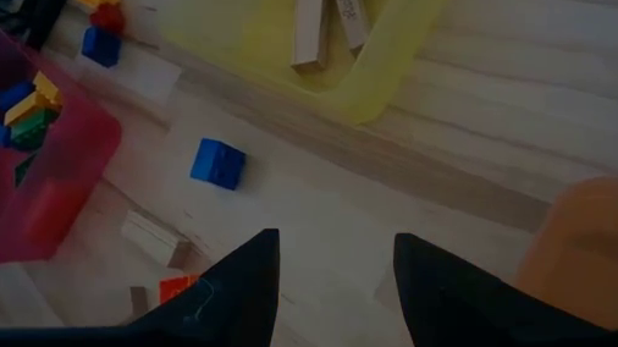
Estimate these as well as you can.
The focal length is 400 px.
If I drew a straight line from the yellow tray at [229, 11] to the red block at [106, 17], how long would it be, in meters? ~0.192 meters
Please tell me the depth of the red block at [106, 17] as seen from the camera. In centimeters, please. ~45.0 centimeters
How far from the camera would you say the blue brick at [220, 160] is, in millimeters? ~296 millimeters
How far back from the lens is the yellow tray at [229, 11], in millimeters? ~349 millimeters
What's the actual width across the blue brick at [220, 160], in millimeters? ~37 millimeters
